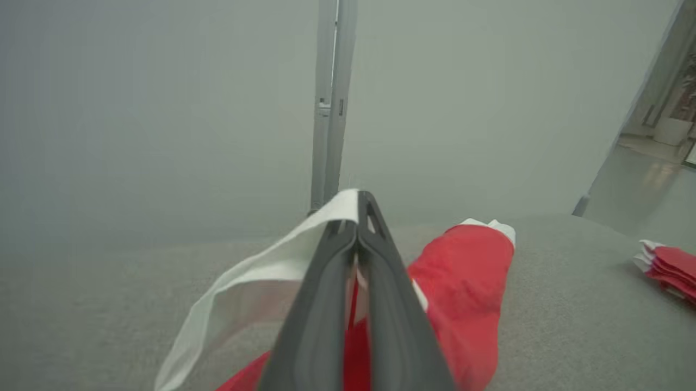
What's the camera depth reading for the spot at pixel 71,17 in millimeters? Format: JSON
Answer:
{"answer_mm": 382}
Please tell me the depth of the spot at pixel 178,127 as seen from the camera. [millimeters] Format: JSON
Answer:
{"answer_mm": 499}
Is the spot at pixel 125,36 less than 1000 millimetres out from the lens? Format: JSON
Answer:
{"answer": true}
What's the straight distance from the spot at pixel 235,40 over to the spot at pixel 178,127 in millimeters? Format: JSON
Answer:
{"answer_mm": 195}
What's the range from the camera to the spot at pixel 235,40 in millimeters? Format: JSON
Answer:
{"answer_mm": 471}
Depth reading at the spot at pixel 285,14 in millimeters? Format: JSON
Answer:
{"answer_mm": 479}
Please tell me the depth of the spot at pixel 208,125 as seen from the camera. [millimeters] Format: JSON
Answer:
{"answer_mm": 514}
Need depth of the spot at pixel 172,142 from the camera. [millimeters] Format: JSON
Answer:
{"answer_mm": 507}
